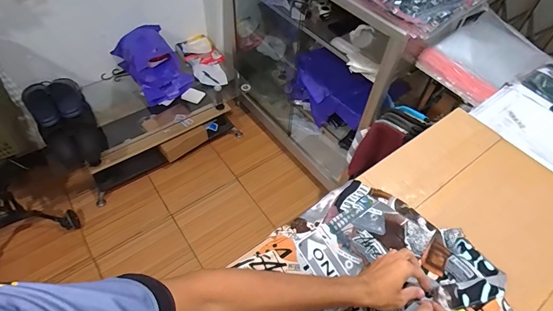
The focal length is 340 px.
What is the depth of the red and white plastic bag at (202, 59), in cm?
182.7
